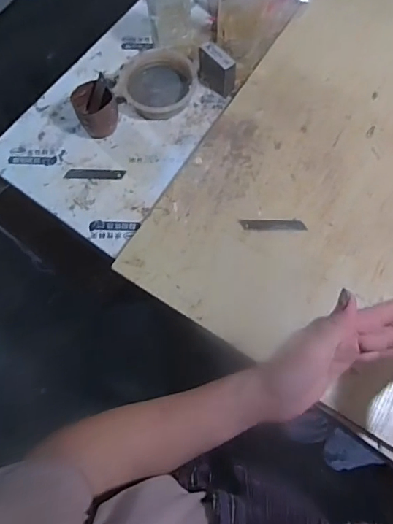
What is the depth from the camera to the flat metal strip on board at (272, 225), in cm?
65.7
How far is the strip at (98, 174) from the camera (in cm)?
70.6
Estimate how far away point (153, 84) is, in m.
0.72
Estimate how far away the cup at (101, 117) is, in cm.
70.8
